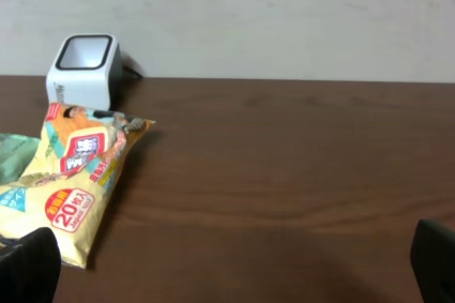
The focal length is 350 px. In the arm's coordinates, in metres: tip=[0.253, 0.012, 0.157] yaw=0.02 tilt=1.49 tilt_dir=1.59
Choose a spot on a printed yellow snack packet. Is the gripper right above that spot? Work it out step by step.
Printed yellow snack packet: at (56, 199)
Where the gripper would land: below the picture
Error right in the picture ~ -0.147 m
Error up in the picture ~ 0.157 m
Picture right, in the arm's axes = (cos(yaw), sin(yaw)) = (cos(0.02), sin(0.02)) = (1.000, 0.020)
Picture up, in the arm's axes = (-sin(yaw), cos(yaw)) = (-0.020, 1.000)
Move = error right * picture right + error up * picture up = -0.147 * (1.000, 0.020) + 0.157 * (-0.020, 1.000) = (-0.150, 0.154) m
New position = tip + move = (0.253, 0.012) + (-0.150, 0.154) = (0.103, 0.166) m
Distance to move = sqrt((-0.150)**2 + 0.154**2) = 0.215 m
Lined up (within 0.02 m)? 0.215 >= 0.02, so no
